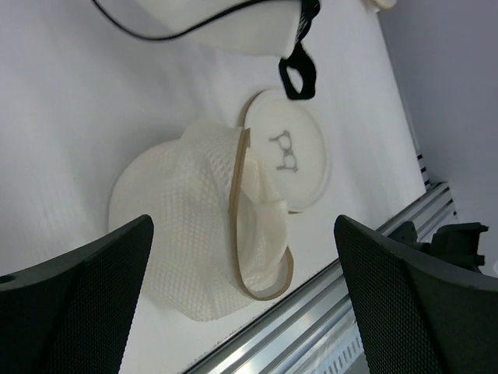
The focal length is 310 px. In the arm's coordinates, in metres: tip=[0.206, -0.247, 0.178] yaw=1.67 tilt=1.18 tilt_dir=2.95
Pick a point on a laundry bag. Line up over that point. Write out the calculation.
Laundry bag: at (220, 259)
Going straight down, the gripper lands at: (167, 236)
Offset right in the image ~ 0.022 m
Offset up in the image ~ -0.016 m
Image right, in the arm's axes = (cos(yaw), sin(yaw)) = (cos(1.67), sin(1.67)) = (-0.099, 0.995)
Image up, in the arm's axes = (-sin(yaw), cos(yaw)) = (-0.995, -0.099)
Move = offset right * image right + offset up * image up = 0.022 * (-0.099, 0.995) + (-0.016) * (-0.995, -0.099) = (0.014, 0.023) m
Goal = tip + move = (0.206, -0.247) + (0.014, 0.023) = (0.220, -0.224) m
Distance to move = sqrt(0.014**2 + 0.023**2) = 0.027 m
Lined up to begin with (within 0.02 m)? 0.027 >= 0.02, so no
